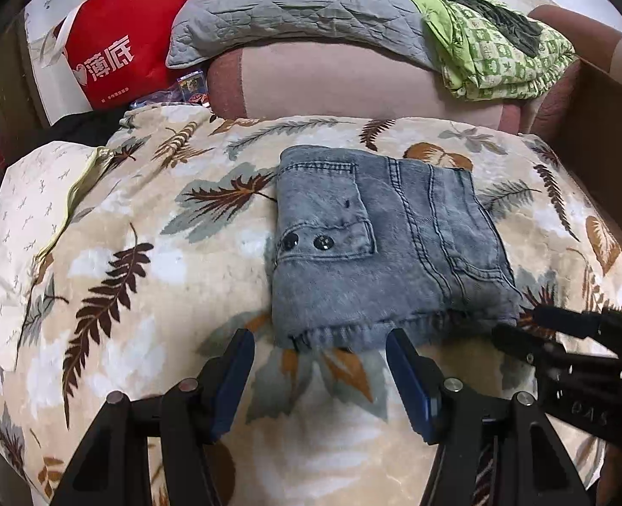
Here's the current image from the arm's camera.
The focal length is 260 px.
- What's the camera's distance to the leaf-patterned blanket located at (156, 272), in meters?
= 0.239
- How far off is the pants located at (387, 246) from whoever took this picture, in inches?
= 7.4
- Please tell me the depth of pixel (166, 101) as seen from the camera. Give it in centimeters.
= 48.8
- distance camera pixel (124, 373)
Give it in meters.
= 0.169
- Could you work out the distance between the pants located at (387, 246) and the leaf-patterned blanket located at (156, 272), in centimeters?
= 22.2
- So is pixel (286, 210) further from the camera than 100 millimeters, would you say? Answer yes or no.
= Yes
